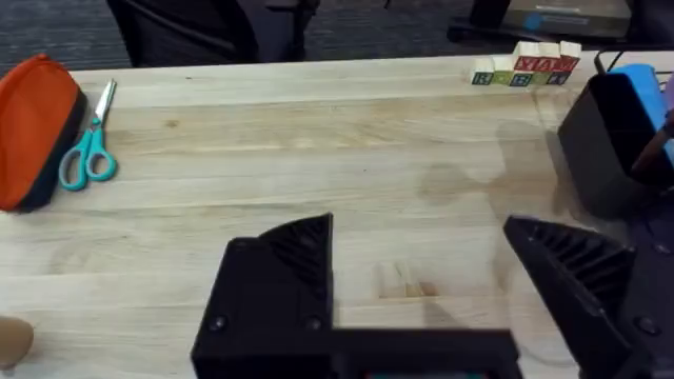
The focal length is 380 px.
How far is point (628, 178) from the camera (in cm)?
40.6
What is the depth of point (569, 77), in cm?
63.5
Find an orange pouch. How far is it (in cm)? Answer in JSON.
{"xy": [43, 99], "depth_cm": 56.4}
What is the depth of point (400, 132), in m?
0.593
